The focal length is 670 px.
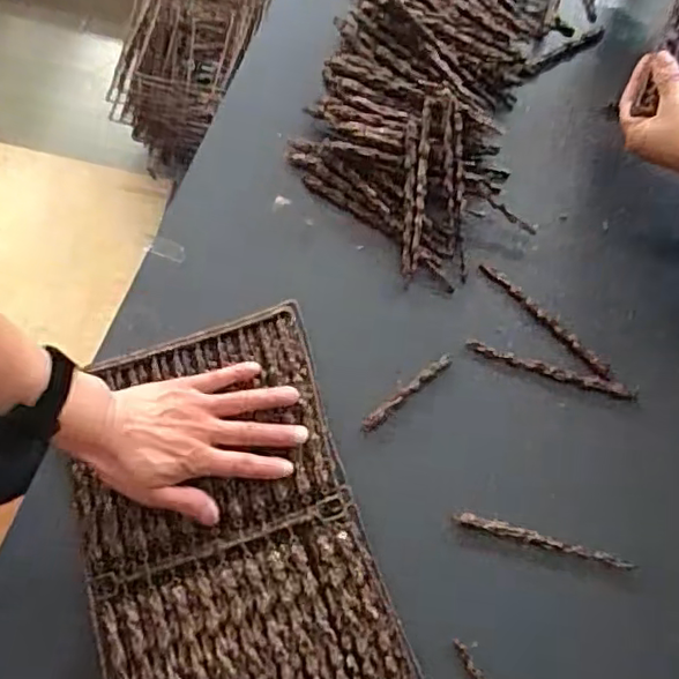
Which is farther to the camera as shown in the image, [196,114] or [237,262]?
[196,114]

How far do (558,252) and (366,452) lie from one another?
0.264 m

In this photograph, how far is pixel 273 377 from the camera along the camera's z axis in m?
0.580

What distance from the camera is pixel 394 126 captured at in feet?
2.029

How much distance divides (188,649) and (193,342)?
0.248 meters

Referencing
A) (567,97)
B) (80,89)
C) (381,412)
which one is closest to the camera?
(381,412)

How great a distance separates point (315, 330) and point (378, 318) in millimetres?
58

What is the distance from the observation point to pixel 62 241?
4.435ft

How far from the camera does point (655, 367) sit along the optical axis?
2.024ft

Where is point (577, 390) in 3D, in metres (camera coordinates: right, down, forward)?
(0.211, 0.045, 0.595)

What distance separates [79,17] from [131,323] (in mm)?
1225

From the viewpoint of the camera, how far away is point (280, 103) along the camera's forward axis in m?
0.652

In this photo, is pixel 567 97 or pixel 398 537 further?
pixel 567 97

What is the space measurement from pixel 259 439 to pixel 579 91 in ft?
1.523

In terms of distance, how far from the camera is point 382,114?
2.057 ft

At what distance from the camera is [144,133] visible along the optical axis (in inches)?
48.51

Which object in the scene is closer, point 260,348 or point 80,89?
point 260,348

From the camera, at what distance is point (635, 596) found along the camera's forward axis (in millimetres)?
589

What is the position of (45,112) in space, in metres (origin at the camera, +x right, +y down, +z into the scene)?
(-0.650, -0.502, 1.487)

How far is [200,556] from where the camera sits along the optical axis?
0.538 meters

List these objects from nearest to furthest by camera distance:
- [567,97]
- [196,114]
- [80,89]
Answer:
1. [567,97]
2. [196,114]
3. [80,89]

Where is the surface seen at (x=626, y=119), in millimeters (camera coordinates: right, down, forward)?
(262, -201, 614)

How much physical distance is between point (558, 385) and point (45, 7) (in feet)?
4.904
